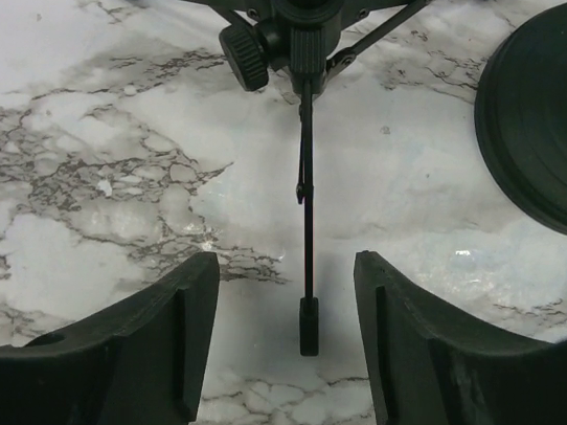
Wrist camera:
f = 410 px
Find the depth of the point at <235, 205>. (Unit: centimetres) Just the number.
=> 18.4
Find the depth of the point at <240, 148>. (Unit: centimetres) Just the number.
=> 18.8
Find the depth of the point at <453, 236>. (Unit: centimetres) Just the number.
=> 17.6
Find the depth of the point at <77, 276>. (Unit: centimetres) Just the number.
=> 18.4
